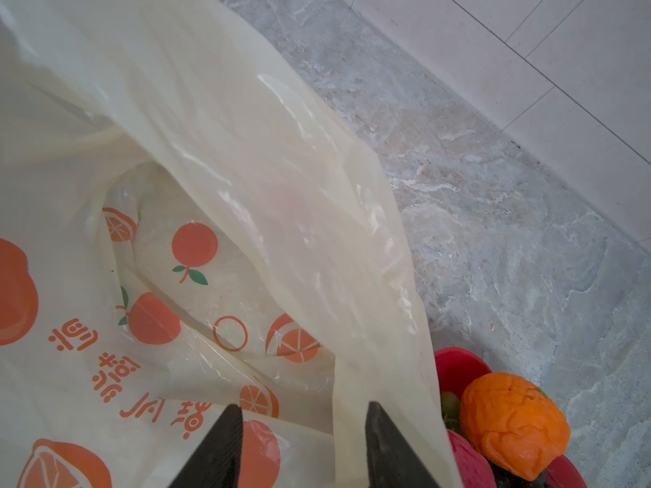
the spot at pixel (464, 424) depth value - 25.2 centimetres
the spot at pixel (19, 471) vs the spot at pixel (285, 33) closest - the spot at pixel (19, 471)
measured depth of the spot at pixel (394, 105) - 43.9 centimetres
